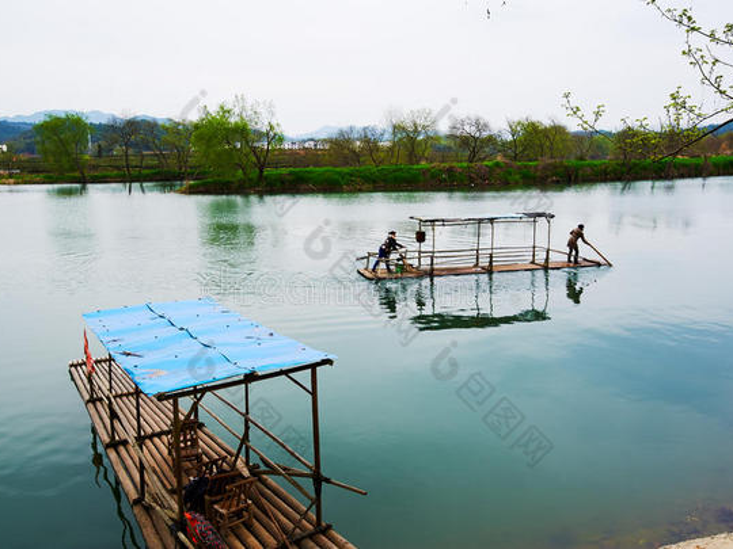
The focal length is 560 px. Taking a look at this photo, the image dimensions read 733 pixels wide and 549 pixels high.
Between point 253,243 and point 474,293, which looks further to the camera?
point 253,243

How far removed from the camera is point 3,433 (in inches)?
497

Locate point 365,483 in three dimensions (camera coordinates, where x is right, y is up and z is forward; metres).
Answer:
(-0.01, -3.93, 10.58)

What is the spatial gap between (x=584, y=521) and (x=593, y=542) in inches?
21.5

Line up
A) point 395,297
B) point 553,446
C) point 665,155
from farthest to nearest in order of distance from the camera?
point 395,297 → point 553,446 → point 665,155

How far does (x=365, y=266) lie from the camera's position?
30.6 meters

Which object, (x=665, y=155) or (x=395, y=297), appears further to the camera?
(x=395, y=297)

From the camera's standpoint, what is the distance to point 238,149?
7882cm

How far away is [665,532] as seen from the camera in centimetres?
924

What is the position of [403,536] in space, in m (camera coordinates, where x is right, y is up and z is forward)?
(0.61, -4.26, 9.16)

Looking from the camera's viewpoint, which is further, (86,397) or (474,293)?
(474,293)

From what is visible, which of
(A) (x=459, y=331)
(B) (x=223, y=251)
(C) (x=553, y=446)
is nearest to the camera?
(C) (x=553, y=446)

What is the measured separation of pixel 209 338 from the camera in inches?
355

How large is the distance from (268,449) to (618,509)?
6697mm

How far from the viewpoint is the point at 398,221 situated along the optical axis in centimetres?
4812

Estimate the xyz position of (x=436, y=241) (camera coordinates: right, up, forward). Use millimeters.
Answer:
(4828, 2256, 38956)

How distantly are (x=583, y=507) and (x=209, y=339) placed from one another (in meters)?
7.07

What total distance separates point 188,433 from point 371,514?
3512 mm

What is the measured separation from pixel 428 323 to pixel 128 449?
12347 mm

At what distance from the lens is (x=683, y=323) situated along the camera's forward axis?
2060 cm

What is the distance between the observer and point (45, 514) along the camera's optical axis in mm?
9789

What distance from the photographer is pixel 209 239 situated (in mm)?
39144

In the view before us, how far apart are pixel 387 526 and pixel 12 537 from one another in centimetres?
619
